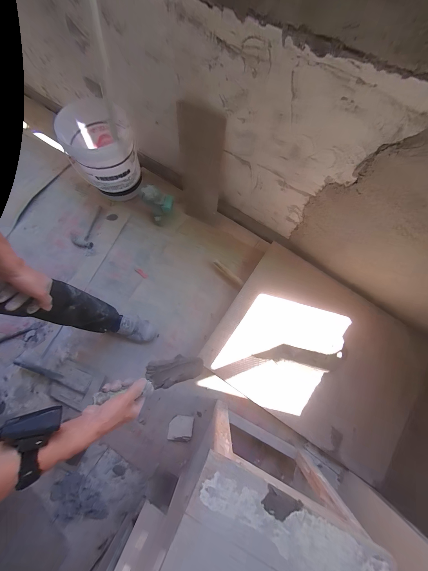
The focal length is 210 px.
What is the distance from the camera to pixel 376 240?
0.624 meters

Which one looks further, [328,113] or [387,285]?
[387,285]

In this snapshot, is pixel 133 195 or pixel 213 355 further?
pixel 133 195

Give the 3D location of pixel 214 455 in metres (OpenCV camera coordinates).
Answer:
(0.002, 0.341, 0.421)

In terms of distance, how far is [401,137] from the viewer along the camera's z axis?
41.7 cm

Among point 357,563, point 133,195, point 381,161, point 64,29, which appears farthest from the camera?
point 133,195

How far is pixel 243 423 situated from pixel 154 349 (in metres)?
0.430

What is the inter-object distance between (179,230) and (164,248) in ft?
0.383

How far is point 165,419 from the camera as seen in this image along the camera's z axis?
0.790m

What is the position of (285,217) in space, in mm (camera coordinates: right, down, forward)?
(271, -258, 793)

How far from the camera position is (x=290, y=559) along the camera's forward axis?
36.2 cm

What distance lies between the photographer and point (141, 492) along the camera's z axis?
2.391ft

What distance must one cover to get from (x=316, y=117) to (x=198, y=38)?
326 millimetres

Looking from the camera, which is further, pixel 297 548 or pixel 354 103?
pixel 354 103

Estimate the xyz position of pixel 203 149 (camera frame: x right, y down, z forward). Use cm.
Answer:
(-3.9, -49.4, 75.9)

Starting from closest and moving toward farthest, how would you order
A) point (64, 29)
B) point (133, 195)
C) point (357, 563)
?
point (357, 563), point (64, 29), point (133, 195)

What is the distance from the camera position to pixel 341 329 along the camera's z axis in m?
0.802

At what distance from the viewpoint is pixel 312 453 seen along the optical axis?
744 millimetres

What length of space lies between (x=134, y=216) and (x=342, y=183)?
0.878 m

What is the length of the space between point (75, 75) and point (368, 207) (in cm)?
115.9

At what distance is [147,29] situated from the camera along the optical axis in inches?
20.64

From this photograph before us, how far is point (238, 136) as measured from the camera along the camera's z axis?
636 millimetres

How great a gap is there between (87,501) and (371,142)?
1.343 meters
